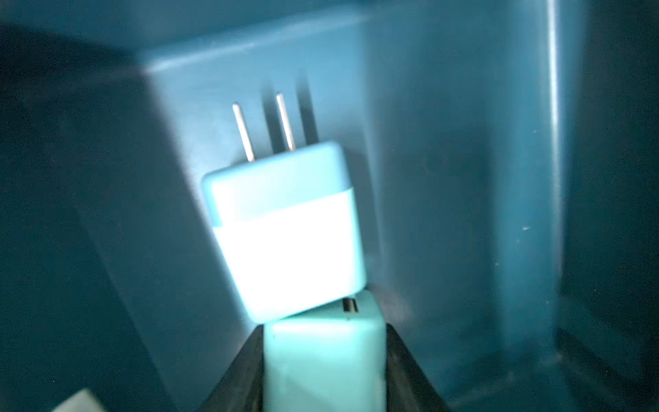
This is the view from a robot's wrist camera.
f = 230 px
Q1. Depth to the teal plug at pixel (324, 359), please.
1. 1.3 inches
2. 6.1 inches
3. 2.8 inches
A1. 3.

